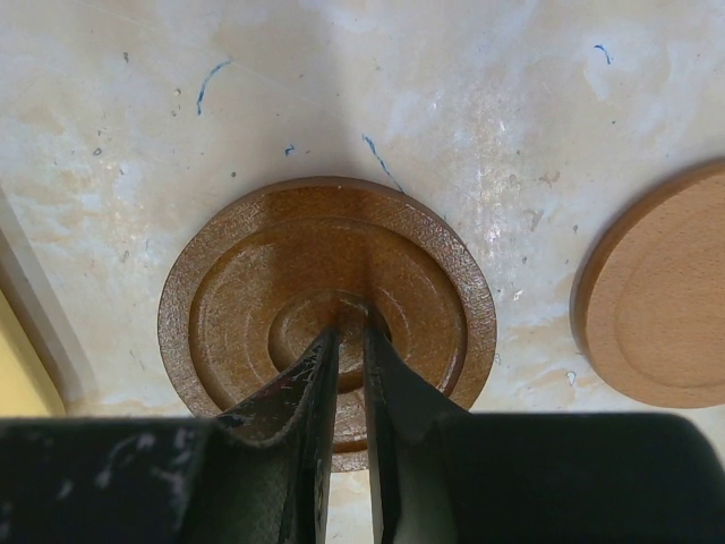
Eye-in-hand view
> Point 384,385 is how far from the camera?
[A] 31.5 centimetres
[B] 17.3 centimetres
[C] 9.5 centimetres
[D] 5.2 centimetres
[C] 9.5 centimetres
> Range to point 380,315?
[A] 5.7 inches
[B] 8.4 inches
[A] 5.7 inches
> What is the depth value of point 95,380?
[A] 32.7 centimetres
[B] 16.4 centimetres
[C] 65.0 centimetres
[B] 16.4 centimetres
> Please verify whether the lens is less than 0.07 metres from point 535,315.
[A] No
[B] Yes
[A] No
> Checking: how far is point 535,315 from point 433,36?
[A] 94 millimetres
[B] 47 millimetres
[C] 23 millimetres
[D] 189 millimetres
[A] 94 millimetres
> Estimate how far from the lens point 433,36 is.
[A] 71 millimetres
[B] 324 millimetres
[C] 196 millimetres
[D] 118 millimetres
[D] 118 millimetres
